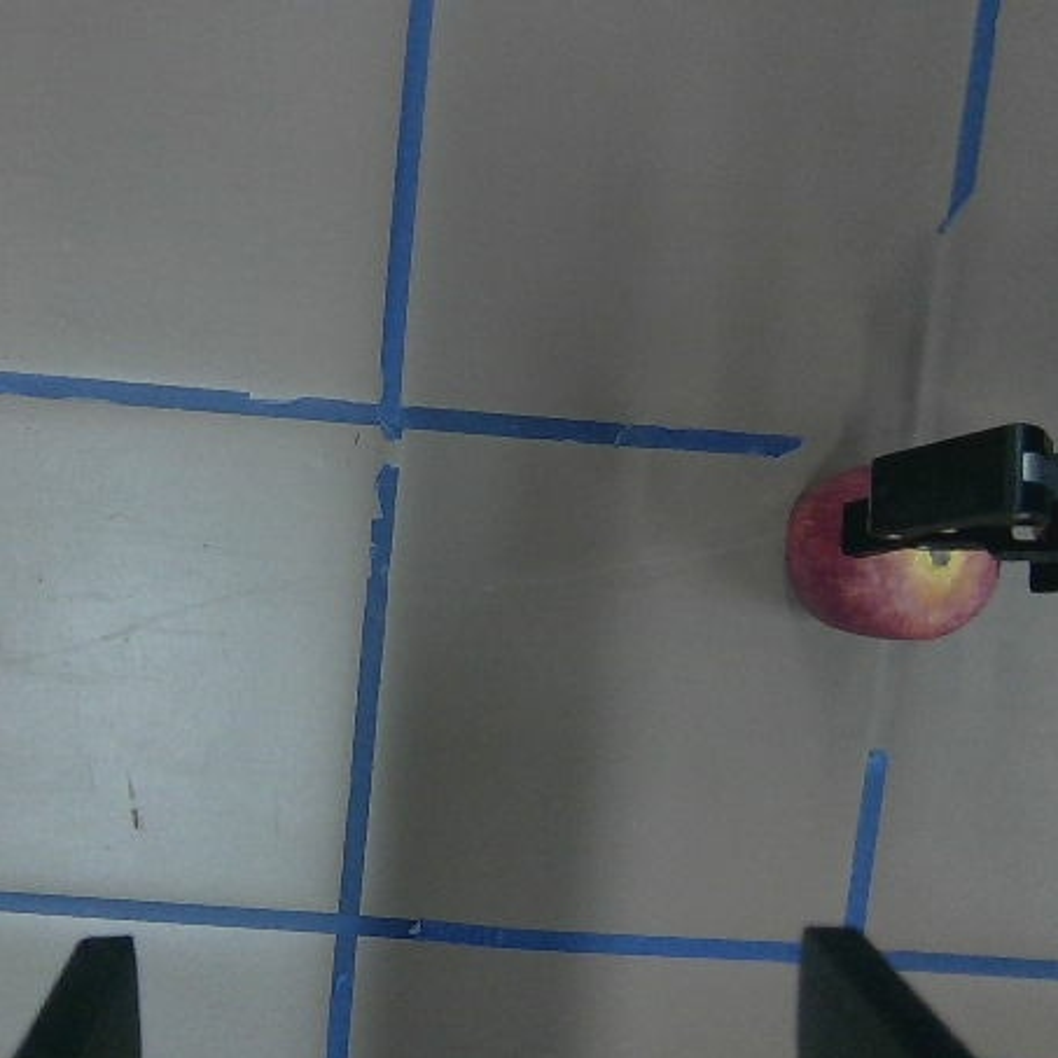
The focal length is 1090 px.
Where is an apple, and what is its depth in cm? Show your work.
Position in the image: (909, 594)
Edges: (794, 508), (958, 624)
Apparent size = sqrt((958 - 794)^2 + (624 - 508)^2) = 201 px
Actual size ≈ 7.9 cm
Depth = focal length * actual size / apparent size = 1090 * 7.9 / 201 = 42.8 cm
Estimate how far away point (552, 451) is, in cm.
48.1
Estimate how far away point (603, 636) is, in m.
0.494
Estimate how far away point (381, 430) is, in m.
0.477
